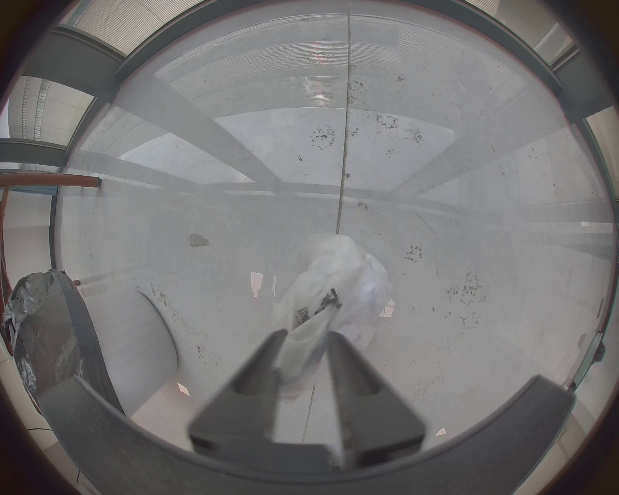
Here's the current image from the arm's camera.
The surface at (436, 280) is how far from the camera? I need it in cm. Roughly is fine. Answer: It's roughly 13 centimeters from the lens.
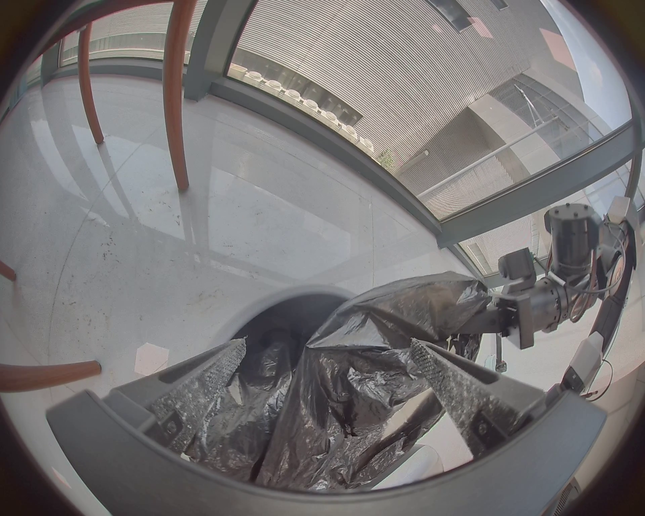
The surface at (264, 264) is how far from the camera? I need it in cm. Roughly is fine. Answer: It's roughly 36 centimeters from the lens.
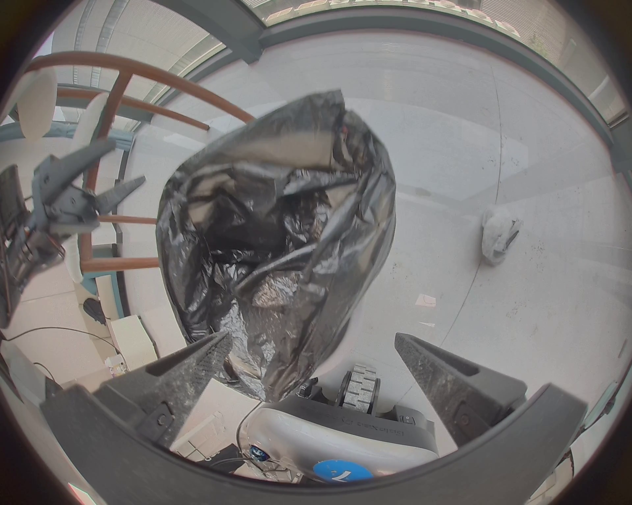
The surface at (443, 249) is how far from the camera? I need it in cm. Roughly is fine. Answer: It's roughly 28 centimeters from the lens.
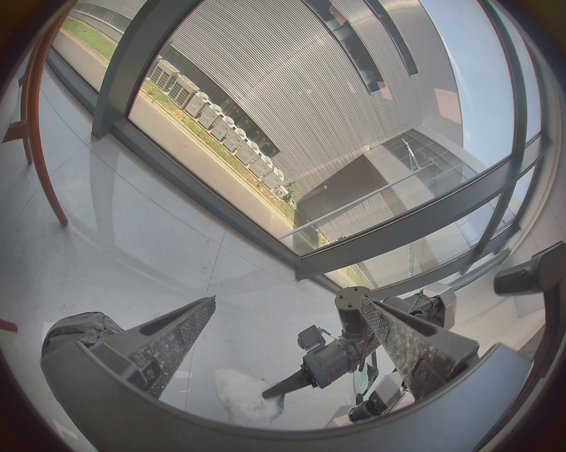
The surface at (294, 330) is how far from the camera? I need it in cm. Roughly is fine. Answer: It's roughly 83 centimeters from the lens.
